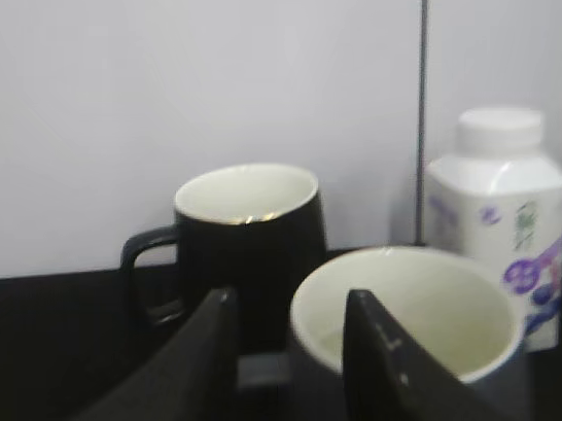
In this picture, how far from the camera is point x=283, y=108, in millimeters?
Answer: Around 345 mm.
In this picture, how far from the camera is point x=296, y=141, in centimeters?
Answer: Around 35.4 cm.
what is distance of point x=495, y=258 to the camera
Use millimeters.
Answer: Around 247 mm.
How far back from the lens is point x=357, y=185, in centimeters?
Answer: Around 36.8 cm.
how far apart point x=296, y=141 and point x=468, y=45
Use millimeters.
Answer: Around 130 mm.
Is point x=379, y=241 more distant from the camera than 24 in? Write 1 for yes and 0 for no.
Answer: 0
